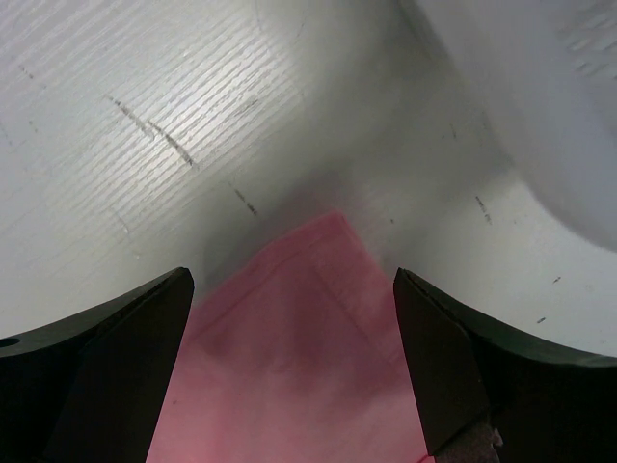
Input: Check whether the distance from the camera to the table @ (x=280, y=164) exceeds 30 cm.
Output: No
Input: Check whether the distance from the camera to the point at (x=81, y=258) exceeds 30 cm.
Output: No
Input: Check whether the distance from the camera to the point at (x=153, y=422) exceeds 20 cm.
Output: No
